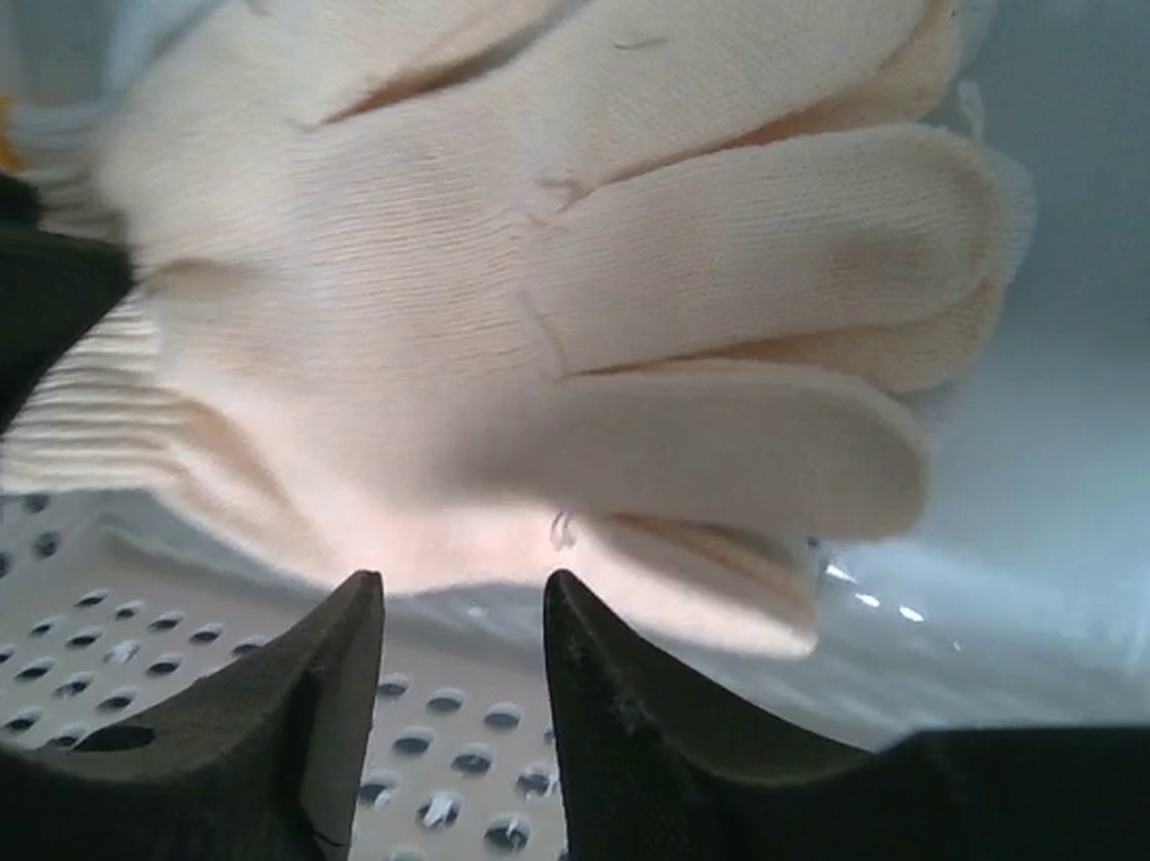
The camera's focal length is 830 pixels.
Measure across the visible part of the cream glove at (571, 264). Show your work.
Real size ≈ 16.9 cm
Opposite edges: (100, 190), (974, 329)
Size in the image = √((974 - 100)² + (329 - 190)²) = 885 px
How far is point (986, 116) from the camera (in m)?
0.134
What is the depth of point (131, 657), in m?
0.219
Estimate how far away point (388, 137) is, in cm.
14.6
